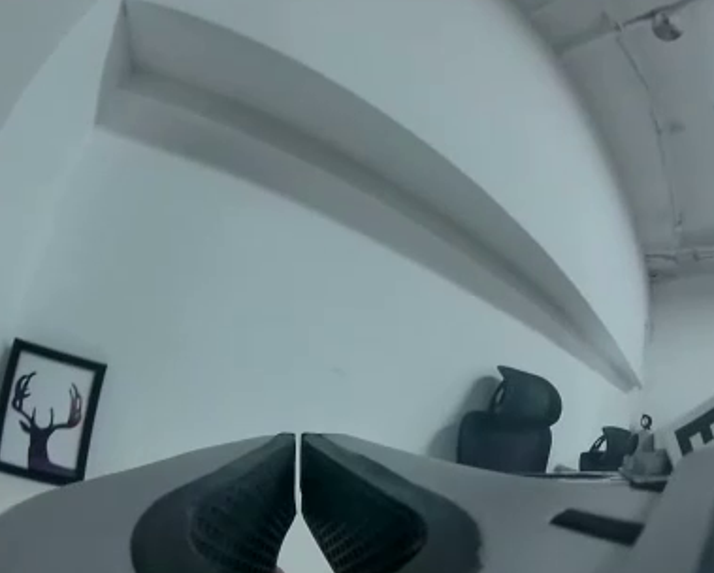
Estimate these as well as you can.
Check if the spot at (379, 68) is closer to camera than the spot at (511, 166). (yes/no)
Yes.

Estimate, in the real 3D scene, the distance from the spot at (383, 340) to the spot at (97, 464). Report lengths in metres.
Looks like 0.595 m.

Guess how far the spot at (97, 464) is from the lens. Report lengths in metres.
0.286 m from the camera.

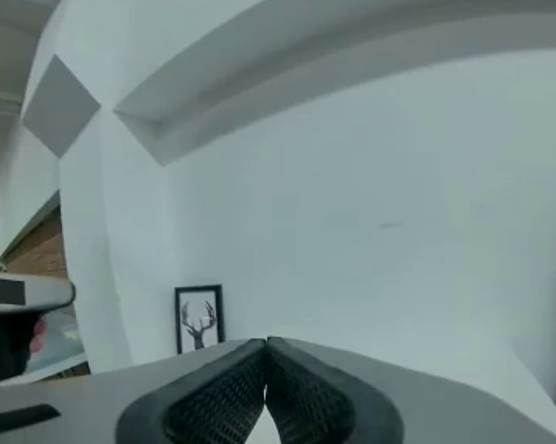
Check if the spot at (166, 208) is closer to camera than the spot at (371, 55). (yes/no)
No.

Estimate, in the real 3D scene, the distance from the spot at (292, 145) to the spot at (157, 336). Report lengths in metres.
Looks like 0.590 m.

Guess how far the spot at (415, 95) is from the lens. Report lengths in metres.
0.382 m from the camera.

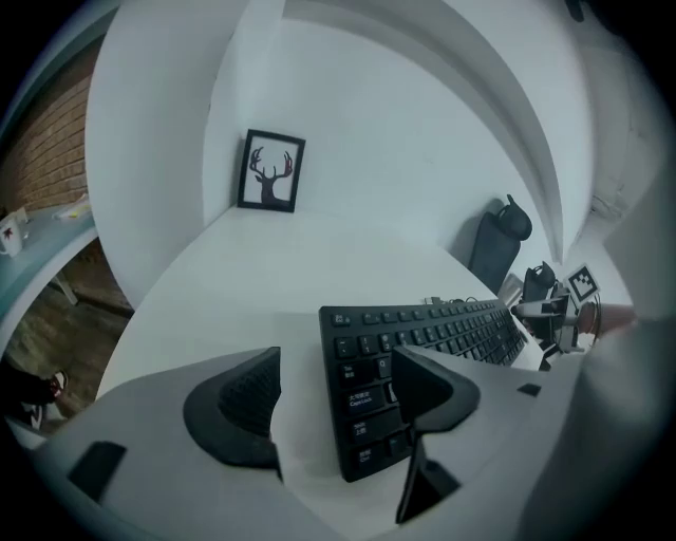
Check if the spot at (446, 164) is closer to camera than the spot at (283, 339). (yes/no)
No.

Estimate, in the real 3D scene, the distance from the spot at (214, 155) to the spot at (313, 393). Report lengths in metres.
Looks like 0.395 m.

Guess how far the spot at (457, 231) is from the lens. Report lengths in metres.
0.648 m from the camera.

